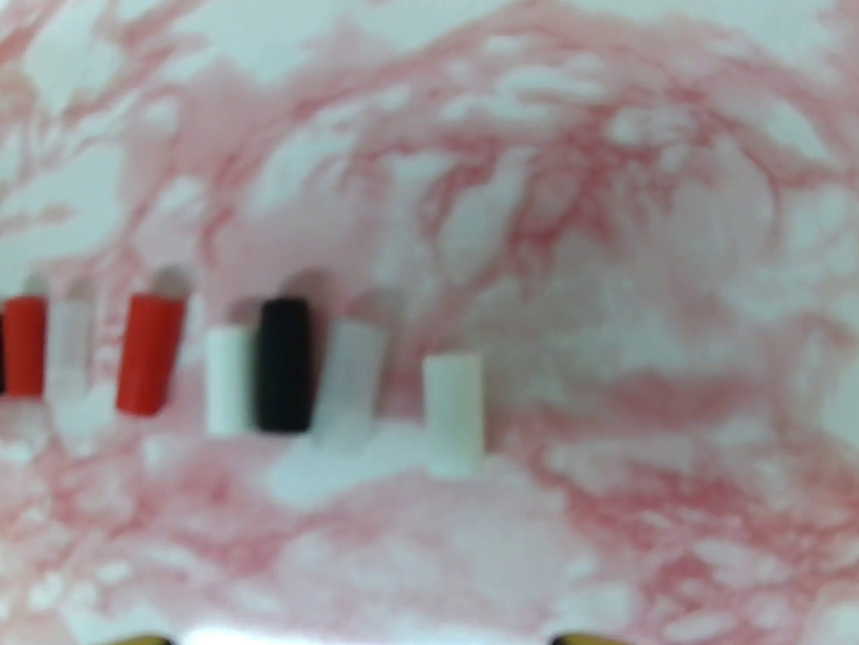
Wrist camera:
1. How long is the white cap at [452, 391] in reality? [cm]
approximately 3.4 cm
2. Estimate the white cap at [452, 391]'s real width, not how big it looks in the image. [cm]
approximately 1.6 cm
